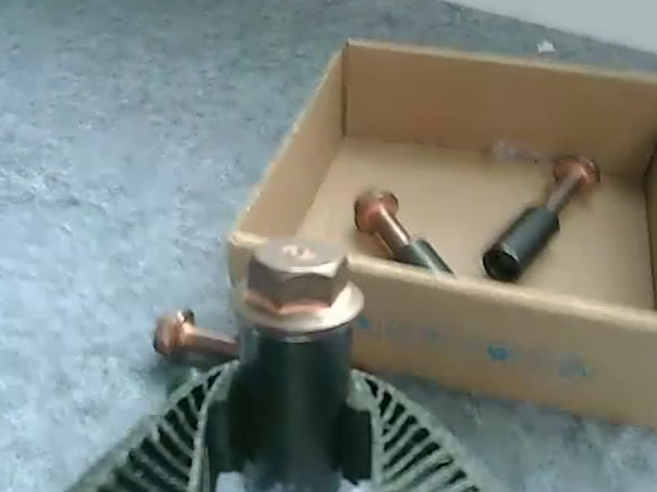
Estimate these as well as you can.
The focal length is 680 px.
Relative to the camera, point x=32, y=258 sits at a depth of 0.29 m.
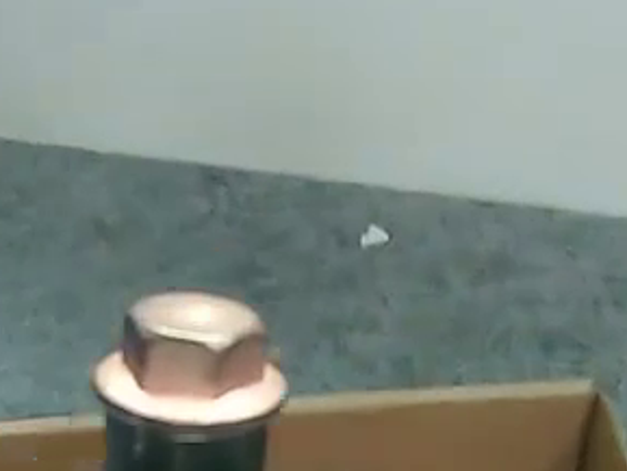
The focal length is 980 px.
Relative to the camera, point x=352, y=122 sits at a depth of 0.38 m.
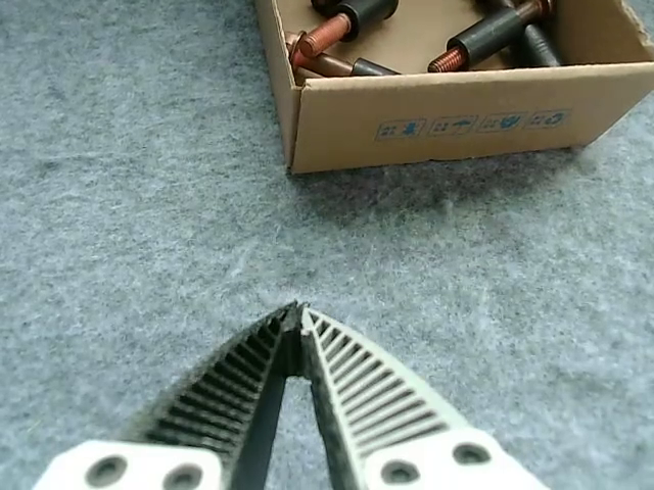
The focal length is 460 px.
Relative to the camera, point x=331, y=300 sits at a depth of 0.18 m.
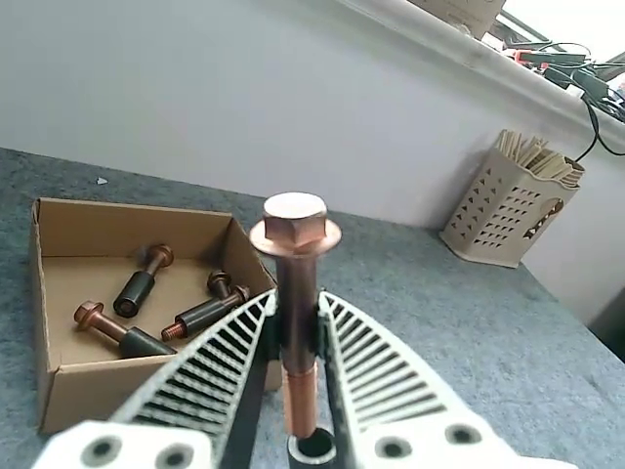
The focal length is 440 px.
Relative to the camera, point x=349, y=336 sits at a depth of 0.10 m.
